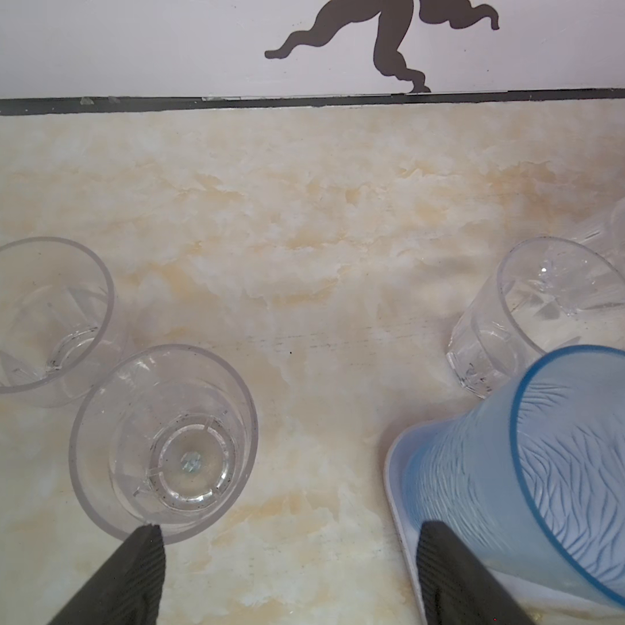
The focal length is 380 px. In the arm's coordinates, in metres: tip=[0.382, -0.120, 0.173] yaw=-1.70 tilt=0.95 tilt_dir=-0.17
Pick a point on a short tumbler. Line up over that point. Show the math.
Short tumbler: pixel (586, 479)
Where the gripper would land: (272, 548)
Offset right in the picture ≈ 0.152 m
Offset up in the picture ≈ 0.026 m
Picture right, in the arm's axes = (cos(yaw), sin(yaw)) = (cos(-1.70), sin(-1.70)) = (-0.129, -0.992)
Picture up, in the arm's axes = (-sin(yaw), cos(yaw)) = (0.992, -0.129)
Move = offset right × picture right + offset up × picture up = 0.152 × (-0.129, -0.992) + 0.026 × (0.992, -0.129) = (0.006, -0.154) m
Goal = tip + move = (0.382, -0.120) + (0.006, -0.154) = (0.388, -0.274) m
Length of the move = √(0.006² + (-0.154)²) = 0.154 m
Lined up before the move (within 0.02 m)? 0.154 ≥ 0.02, so no
